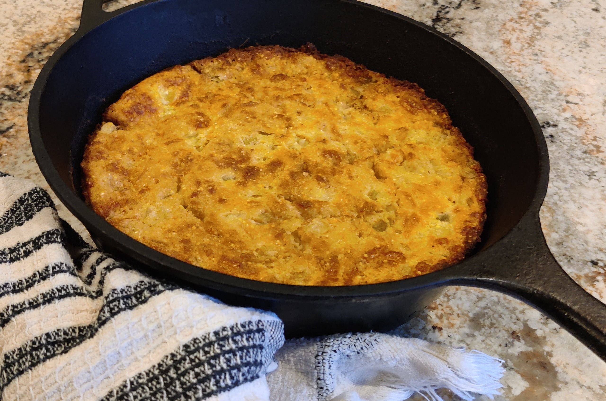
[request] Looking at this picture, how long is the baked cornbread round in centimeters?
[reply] 22.3 cm
